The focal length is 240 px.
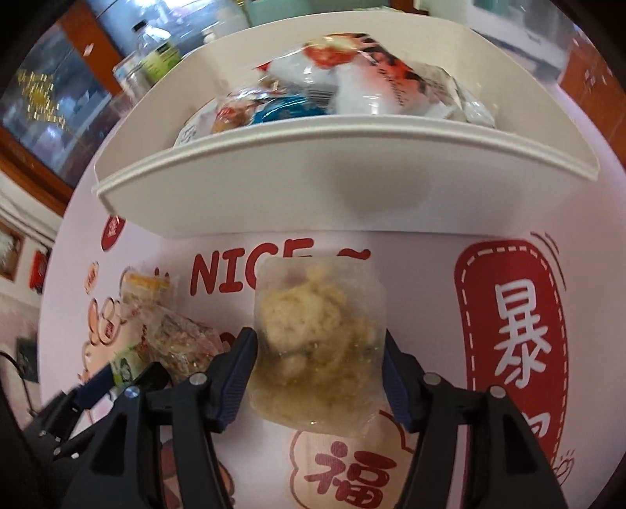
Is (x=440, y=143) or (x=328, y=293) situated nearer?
(x=440, y=143)

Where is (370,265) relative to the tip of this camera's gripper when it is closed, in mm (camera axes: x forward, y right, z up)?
(9, 32, 39)

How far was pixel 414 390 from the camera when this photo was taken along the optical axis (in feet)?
0.237

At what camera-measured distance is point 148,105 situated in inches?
5.46

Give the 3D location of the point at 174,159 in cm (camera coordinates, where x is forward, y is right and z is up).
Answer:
(7.9, -5.8, 4.6)

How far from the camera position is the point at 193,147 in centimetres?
7.6

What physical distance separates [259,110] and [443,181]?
15.9cm

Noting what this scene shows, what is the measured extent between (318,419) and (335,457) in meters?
0.038

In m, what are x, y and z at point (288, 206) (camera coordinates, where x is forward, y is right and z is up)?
(0.120, -0.013, 0.033)

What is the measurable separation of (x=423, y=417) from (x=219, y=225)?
0.495ft

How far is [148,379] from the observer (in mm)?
110

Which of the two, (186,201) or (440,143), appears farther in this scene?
(186,201)

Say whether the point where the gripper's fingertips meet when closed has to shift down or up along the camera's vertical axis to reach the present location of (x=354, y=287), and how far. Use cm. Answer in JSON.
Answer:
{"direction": "up", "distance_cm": 2.7}

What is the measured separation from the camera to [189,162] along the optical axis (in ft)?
0.269

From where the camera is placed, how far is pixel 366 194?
10.2 centimetres

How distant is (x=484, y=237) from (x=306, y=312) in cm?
12.7

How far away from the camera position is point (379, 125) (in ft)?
0.206

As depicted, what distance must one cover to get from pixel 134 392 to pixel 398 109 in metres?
0.170

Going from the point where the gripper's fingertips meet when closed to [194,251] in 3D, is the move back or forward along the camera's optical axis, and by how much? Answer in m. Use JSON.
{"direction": "forward", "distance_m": 0.037}

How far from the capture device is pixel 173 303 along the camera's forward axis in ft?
0.504

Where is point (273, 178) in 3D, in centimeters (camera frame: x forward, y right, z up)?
(9.6, -1.7, 3.9)

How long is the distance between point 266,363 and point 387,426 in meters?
0.076

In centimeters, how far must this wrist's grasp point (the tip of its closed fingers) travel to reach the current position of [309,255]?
4.9

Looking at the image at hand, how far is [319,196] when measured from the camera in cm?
10.9
